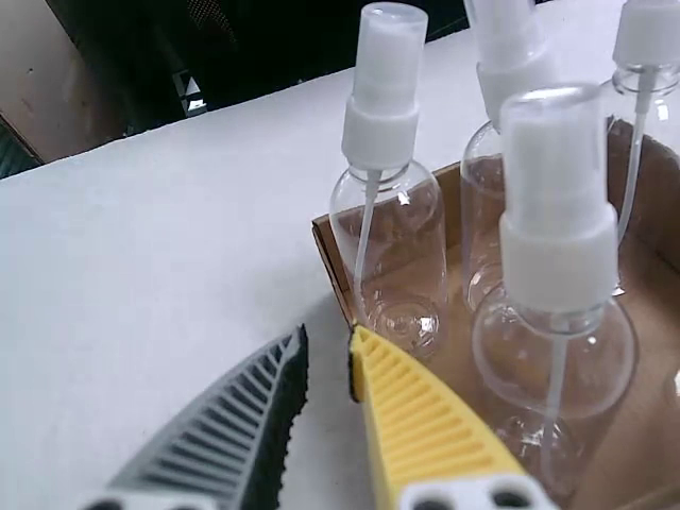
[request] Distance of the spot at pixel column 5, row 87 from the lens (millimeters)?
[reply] 811 mm
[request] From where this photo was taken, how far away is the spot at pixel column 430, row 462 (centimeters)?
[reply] 7.0 cm
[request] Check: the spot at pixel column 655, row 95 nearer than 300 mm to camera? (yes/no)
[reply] Yes
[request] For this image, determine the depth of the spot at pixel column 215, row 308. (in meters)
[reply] 0.266 m
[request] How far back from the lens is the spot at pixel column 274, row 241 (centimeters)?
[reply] 28.9 cm
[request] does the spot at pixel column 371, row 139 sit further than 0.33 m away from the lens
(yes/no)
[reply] No
